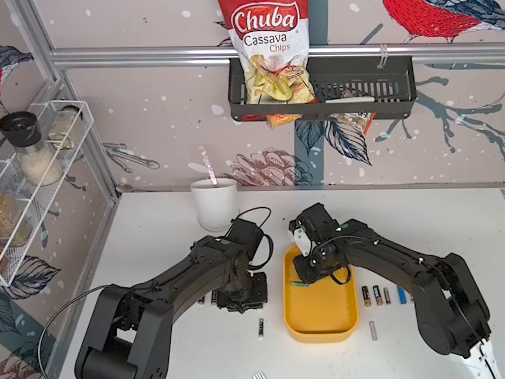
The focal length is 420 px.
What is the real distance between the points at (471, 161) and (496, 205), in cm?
14.8
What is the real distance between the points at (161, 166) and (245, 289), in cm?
59.4
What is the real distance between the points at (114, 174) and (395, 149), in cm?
82.3
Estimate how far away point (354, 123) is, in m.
0.913
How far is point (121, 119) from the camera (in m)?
1.108
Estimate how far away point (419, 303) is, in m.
0.616
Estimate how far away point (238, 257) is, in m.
0.703
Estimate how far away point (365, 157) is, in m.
1.228
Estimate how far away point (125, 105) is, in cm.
108.4
